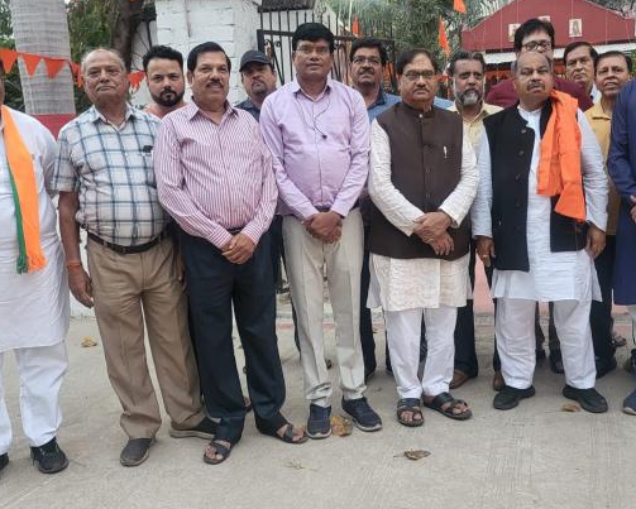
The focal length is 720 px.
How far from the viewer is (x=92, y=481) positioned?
11.2 feet

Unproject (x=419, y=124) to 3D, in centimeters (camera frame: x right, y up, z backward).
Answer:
(53, 68, -368)

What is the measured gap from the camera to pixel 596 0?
23418mm

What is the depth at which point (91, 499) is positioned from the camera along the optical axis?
128 inches

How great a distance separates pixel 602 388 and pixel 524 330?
0.66 meters

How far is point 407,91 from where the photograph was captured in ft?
12.0

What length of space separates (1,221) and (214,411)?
1.35 metres

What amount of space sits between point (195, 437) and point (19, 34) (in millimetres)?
3616

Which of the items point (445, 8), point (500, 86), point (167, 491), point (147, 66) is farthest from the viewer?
point (445, 8)

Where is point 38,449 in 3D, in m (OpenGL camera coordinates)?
(-1.33, -0.92, -3.60)

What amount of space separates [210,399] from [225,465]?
36 centimetres

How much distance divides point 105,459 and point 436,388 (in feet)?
5.64

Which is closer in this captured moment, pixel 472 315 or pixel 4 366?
pixel 472 315

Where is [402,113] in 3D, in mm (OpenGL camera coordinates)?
(446, 744, -3719)

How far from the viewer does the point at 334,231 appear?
356 centimetres

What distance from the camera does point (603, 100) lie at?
13.6 ft

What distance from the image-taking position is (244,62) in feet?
15.3

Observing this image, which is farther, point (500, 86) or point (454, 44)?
point (454, 44)

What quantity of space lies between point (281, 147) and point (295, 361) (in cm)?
182

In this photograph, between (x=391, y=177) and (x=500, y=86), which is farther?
(x=500, y=86)

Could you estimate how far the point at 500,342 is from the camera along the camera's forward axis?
156 inches

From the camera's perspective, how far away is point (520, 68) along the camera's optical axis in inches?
145

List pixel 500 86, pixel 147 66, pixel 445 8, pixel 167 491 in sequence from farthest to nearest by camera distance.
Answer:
pixel 445 8, pixel 500 86, pixel 147 66, pixel 167 491
